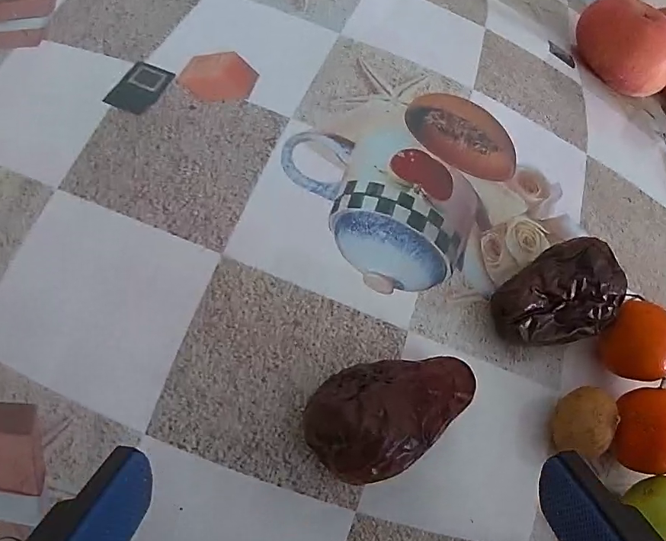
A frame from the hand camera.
Which is nearer to the camera, would you say: the spot at pixel (264, 27) or the dark avocado at (389, 417)? dark avocado at (389, 417)
Roughly how far is the spot at pixel (258, 430) from the dark avocado at (389, 417) in the actual scene? (Unit: mm) 44
Which one is less deep in the scene, the spot at pixel (425, 302) or the spot at pixel (126, 291)? spot at pixel (126, 291)
Tell me how far it is between the spot at pixel (478, 206) and the spot at pixel (433, 371). (Unit: mm) 82
Find the depth of the spot at pixel (433, 371). (Unit: mm) 131
